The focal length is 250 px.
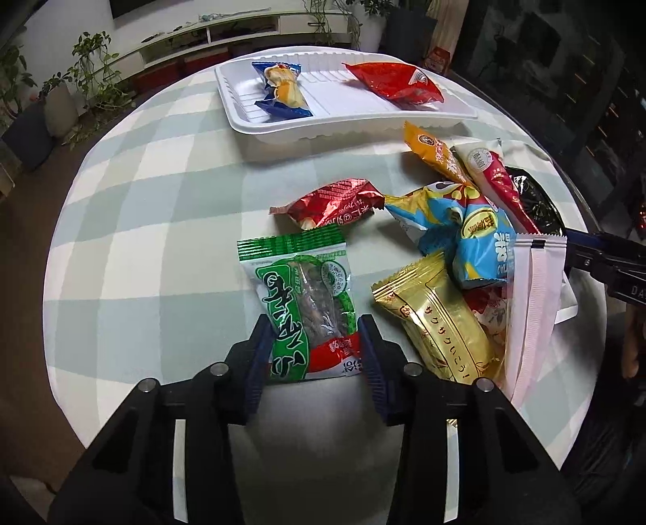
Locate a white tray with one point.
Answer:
[259, 121]

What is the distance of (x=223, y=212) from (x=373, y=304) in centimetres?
10.7

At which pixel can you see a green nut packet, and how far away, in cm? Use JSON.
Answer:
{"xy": [305, 301], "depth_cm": 10.9}

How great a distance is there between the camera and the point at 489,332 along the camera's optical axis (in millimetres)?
117

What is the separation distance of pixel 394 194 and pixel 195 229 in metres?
0.134

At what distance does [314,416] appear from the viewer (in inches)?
3.93

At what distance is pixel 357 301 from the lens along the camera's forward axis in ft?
0.419

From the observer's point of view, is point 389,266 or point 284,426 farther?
point 389,266

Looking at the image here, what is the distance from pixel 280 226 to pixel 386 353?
0.309 feet

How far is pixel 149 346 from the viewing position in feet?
0.354

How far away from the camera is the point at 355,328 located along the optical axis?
0.368ft

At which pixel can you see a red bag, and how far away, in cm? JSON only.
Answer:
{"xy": [394, 83], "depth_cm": 22.7}

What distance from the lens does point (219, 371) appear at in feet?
0.241

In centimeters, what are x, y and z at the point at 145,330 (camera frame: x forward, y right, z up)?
(11.2, -9.5, -4.0)

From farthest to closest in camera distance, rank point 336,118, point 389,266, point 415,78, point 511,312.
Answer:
point 415,78, point 336,118, point 389,266, point 511,312

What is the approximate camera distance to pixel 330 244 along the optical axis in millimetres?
117

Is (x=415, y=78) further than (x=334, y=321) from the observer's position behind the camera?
Yes

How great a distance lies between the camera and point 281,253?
114 millimetres

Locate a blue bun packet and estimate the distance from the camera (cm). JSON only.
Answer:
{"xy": [281, 91], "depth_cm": 17.3}

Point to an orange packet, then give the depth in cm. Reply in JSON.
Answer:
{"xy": [434, 152], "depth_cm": 15.7}

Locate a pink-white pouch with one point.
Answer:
[533, 307]

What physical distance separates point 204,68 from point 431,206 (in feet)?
6.604

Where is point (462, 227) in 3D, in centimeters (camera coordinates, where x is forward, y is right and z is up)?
(11.2, 7.6, 1.6)
